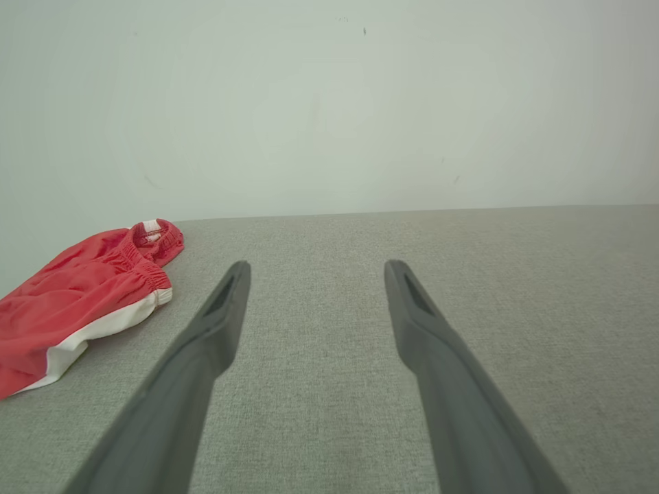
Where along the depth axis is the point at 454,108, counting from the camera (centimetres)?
about 60.3 cm
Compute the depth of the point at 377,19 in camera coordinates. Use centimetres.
about 53.9 cm
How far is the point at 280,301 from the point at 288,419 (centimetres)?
about 11.3 cm
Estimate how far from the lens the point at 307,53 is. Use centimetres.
about 55.3 cm
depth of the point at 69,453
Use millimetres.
about 189 mm
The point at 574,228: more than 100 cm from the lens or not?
no
